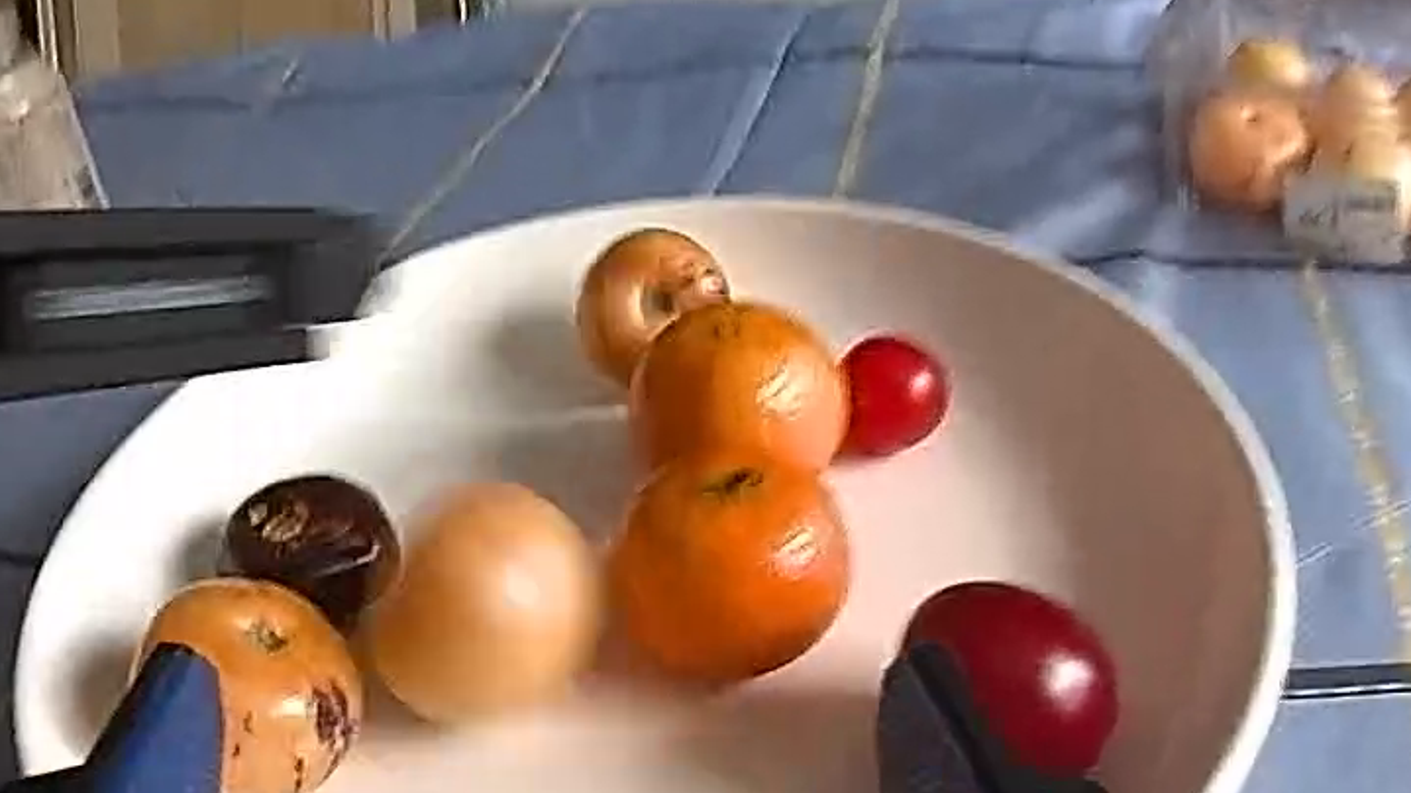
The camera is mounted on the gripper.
to get centred horizontally in the frame, the pale yellow fruit at (481,601) needs to go right.
With the camera unmoved, the horizontal direction the dark brown fruit at (314,542) must move in to be centred is right.
